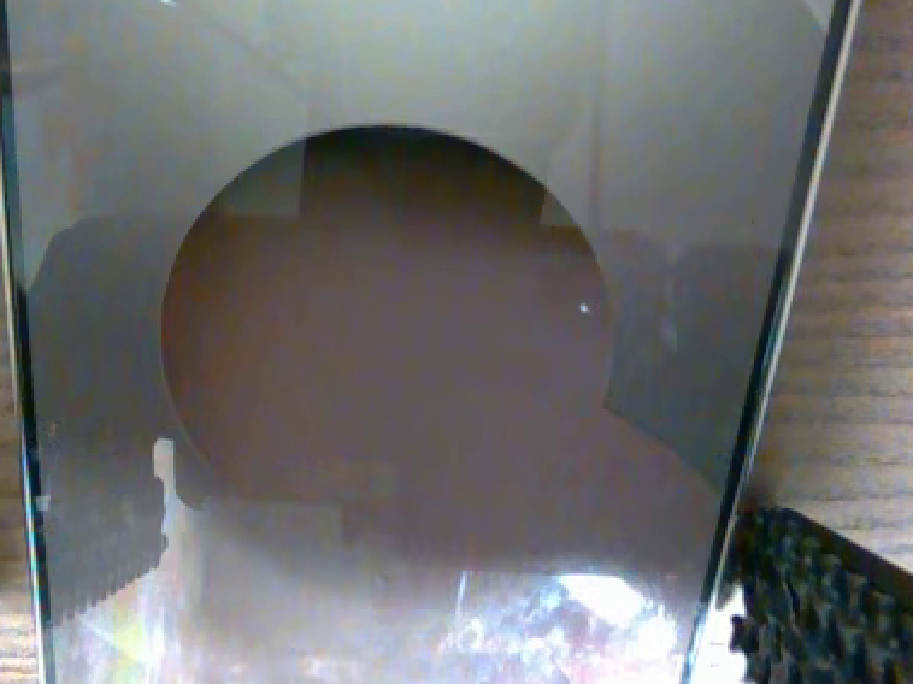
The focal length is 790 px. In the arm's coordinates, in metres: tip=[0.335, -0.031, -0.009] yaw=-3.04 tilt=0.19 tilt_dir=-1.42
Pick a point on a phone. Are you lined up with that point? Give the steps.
Phone: pixel (420, 75)
Spot straight below the gripper: (367, 550)
Gap right in the picture ≈ 0.005 m
Gap up in the picture ≈ 0.056 m
Picture right, in the arm's axes = (cos(yaw), sin(yaw)) = (cos(-3.04), sin(-3.04)) = (-0.995, -0.101)
Picture up, in the arm's axes = (-sin(yaw), cos(yaw)) = (0.101, -0.995)
Move = gap right × picture right + gap up × picture up = 0.005 × (-0.995, -0.101) + 0.056 × (0.101, -0.995) = (0.001, -0.056) m
Goal = tip + move = (0.335, -0.031) + (0.001, -0.056) = (0.336, -0.087) m
Distance to move = √(0.001² + (-0.056)²) = 0.056 m
Lined up (within 0.02 m)? 0.056 ≥ 0.02, so no
